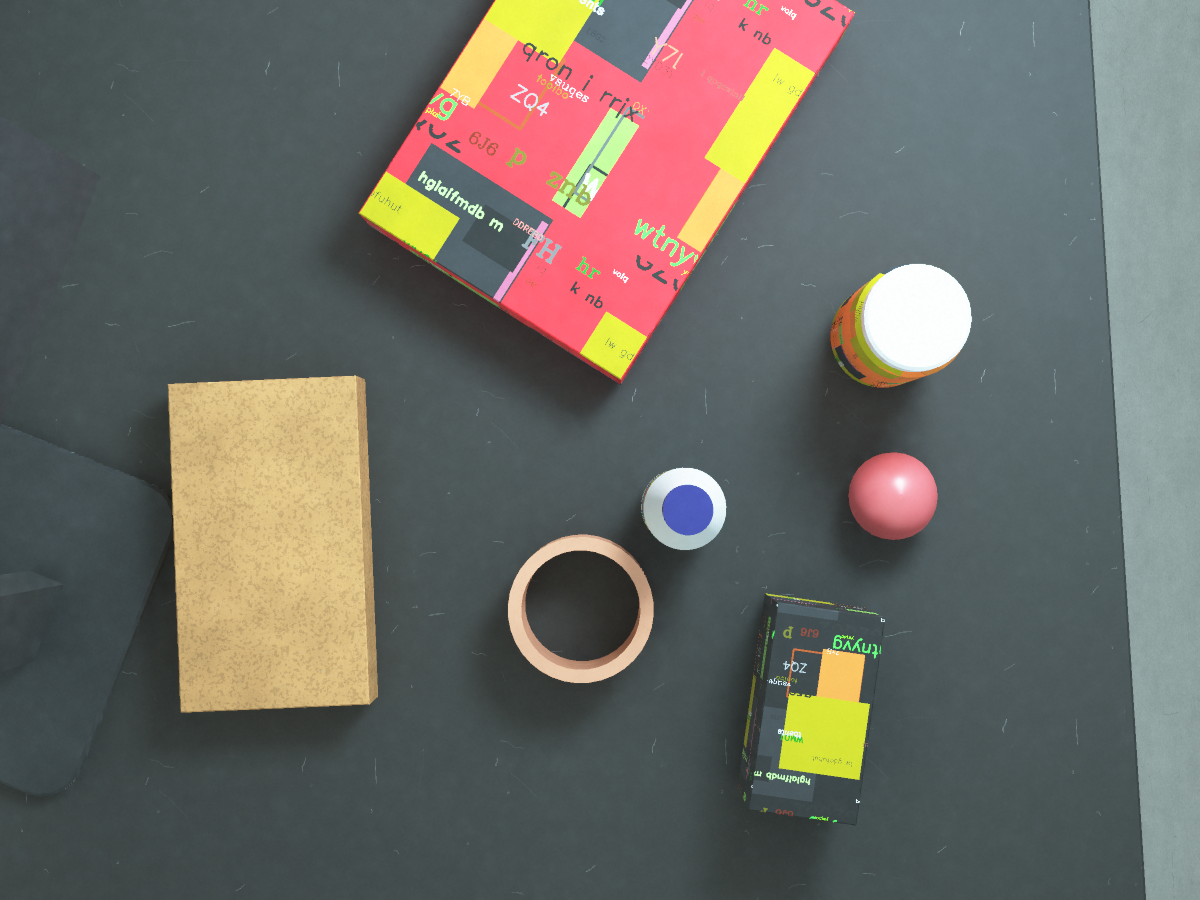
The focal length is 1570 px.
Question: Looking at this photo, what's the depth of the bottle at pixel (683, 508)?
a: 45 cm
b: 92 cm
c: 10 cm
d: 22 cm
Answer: b

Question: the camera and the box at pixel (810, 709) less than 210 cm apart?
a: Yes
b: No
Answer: a

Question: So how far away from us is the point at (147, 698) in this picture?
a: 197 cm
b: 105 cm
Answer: b

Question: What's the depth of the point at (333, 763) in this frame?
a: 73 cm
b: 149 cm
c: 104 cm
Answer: c

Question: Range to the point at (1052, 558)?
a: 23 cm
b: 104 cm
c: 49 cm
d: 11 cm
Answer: b

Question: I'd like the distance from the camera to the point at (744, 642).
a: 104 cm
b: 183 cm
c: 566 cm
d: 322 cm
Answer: a

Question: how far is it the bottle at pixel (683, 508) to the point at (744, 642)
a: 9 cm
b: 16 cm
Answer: b

